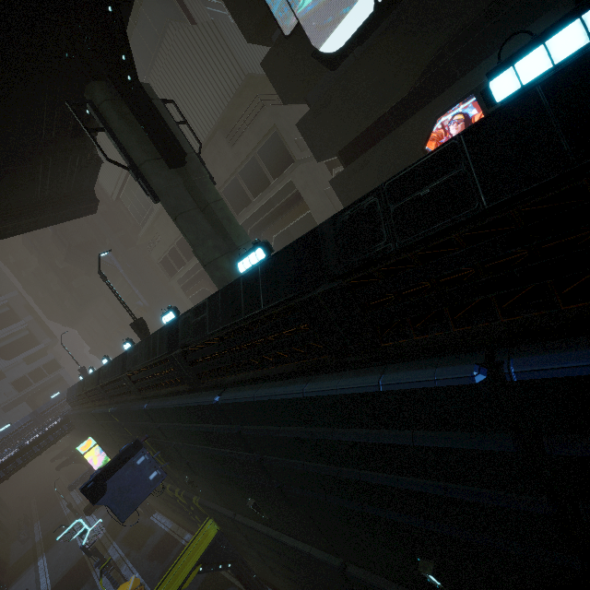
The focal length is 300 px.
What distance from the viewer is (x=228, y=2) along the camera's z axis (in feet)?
42.3

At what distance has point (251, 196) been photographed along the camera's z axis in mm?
23172

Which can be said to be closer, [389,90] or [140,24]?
[389,90]

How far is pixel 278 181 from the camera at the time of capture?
2088 centimetres

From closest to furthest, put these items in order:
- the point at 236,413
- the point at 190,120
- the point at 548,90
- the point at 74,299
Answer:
the point at 548,90 < the point at 236,413 < the point at 190,120 < the point at 74,299

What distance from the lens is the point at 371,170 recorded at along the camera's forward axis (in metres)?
13.0

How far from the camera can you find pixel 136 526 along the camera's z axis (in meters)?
27.4

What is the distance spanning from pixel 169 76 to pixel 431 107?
67.2 feet

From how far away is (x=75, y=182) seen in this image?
16.1 metres

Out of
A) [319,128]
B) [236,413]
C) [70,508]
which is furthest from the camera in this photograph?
[70,508]

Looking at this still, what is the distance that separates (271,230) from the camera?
23.5m

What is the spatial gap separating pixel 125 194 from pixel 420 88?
108 ft

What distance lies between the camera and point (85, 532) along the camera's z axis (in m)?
19.5

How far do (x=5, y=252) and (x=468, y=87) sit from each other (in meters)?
84.6

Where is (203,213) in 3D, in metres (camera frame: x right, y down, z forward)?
(-3.29, -2.93, 10.59)

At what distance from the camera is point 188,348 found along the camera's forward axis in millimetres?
7754

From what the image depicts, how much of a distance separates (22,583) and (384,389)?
4857 cm

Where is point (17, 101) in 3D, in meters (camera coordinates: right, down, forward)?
(-9.51, -6.63, 10.12)

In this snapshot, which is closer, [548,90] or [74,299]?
[548,90]

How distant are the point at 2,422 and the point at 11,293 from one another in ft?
86.3

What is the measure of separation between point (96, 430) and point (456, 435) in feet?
93.8

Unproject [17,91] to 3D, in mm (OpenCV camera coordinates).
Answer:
(-9215, -6761, 9812)

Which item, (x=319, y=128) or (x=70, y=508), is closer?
(x=319, y=128)
